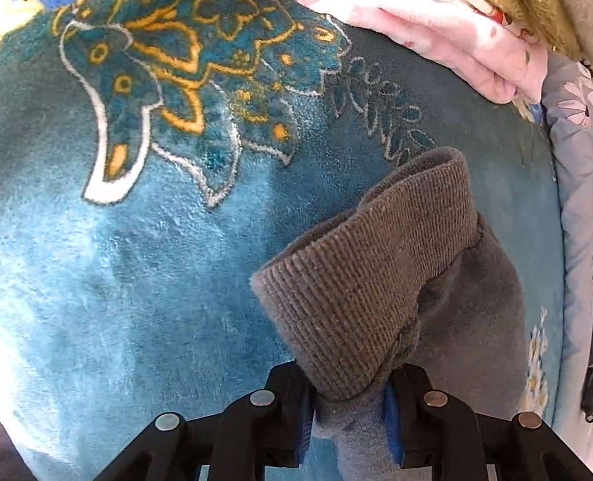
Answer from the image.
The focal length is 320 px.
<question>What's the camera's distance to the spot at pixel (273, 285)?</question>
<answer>Roughly 9 centimeters from the viewpoint.</answer>
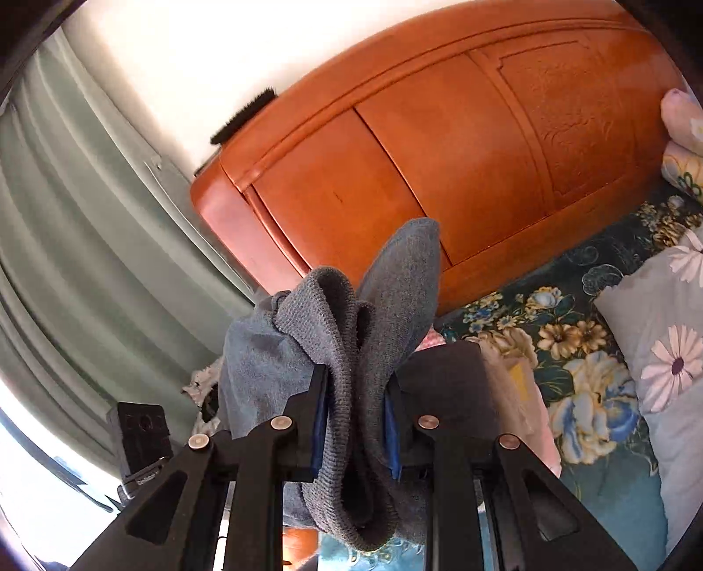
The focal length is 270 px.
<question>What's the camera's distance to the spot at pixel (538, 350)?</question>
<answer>Roughly 41 centimeters from the viewpoint.</answer>
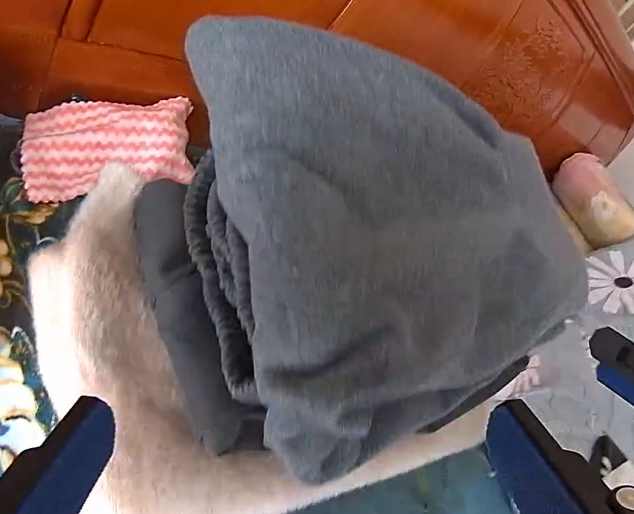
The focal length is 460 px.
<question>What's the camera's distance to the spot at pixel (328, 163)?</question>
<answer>Roughly 17 centimeters from the viewpoint.</answer>
